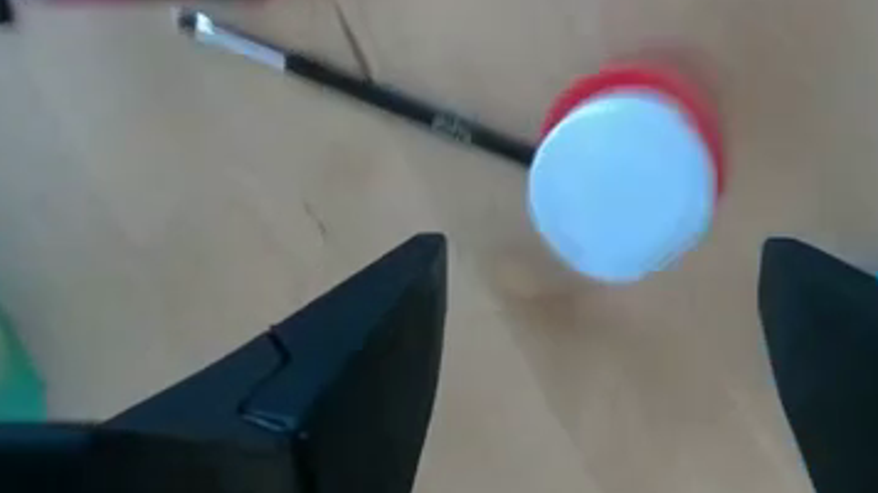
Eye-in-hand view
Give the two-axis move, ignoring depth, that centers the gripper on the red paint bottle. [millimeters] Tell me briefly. Approximately 4 mm to the right and 10 mm up.
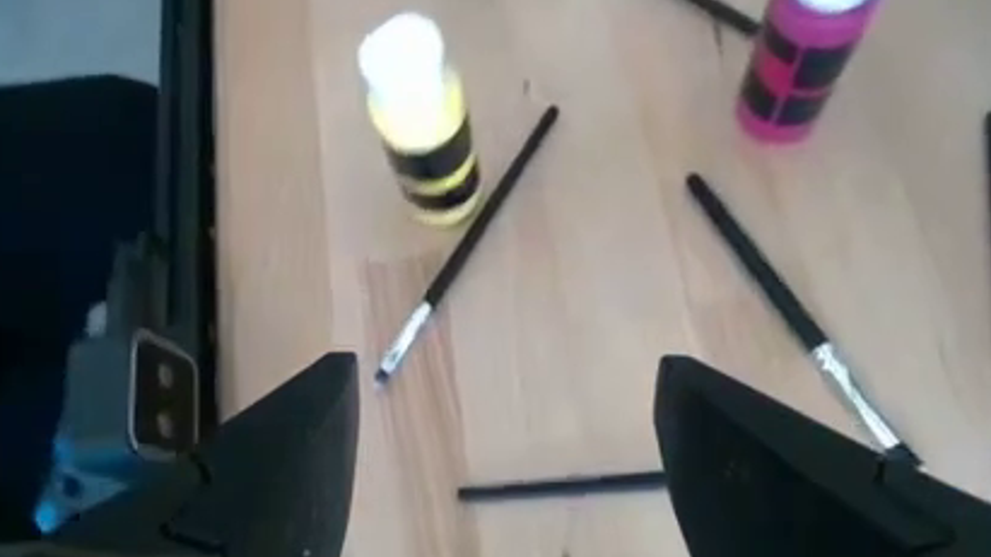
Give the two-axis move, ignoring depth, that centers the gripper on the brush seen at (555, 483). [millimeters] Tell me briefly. Approximately 30 mm to the right and 121 mm down.
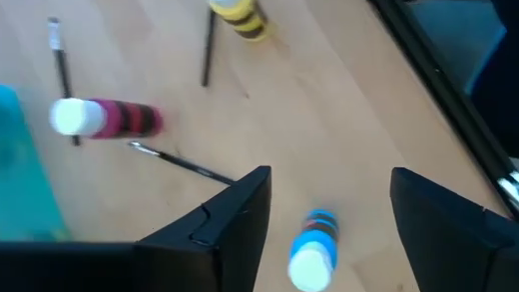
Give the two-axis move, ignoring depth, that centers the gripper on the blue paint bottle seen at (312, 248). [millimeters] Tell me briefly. Approximately 2 mm to the left and 94 mm down.
